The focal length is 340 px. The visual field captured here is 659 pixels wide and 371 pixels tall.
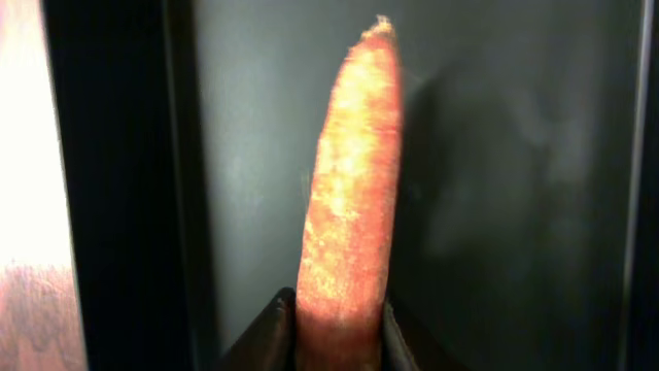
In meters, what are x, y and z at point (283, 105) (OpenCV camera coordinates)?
(-0.018, -0.029, 0.123)

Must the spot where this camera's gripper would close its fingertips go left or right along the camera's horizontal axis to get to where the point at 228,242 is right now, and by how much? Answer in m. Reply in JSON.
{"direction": "left", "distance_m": 0.039}

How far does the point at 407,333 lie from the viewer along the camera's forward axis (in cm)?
6.6

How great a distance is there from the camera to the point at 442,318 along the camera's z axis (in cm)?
13.2

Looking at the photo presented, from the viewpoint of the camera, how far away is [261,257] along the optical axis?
12.9 centimetres

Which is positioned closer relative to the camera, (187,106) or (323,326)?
(323,326)

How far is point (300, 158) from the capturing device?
0.410 feet

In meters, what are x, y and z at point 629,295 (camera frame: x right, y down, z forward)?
(0.116, 0.043, 0.129)

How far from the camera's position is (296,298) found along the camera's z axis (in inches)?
3.40

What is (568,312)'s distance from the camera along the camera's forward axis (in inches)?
5.15

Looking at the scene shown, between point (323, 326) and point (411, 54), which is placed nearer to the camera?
point (323, 326)

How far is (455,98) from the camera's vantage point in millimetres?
123

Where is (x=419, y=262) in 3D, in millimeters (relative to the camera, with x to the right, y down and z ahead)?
(34, 30, 129)

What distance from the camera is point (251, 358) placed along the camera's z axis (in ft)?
0.19

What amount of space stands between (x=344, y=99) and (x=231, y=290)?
8.9 cm

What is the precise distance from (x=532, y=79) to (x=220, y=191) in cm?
12.3

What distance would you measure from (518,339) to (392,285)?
55 mm

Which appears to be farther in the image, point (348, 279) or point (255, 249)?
point (255, 249)

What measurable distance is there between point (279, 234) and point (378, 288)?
0.06 metres

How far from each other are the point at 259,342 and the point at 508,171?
0.352 ft

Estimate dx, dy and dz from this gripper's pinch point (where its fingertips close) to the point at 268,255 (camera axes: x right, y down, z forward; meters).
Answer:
(-0.024, -0.007, 0.034)

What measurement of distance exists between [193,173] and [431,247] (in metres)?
0.10

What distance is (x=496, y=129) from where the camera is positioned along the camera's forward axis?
0.12 meters

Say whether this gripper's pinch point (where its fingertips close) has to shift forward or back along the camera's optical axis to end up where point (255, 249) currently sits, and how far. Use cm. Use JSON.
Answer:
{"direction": "forward", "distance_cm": 3.4}

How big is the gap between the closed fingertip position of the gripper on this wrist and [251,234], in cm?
4.7
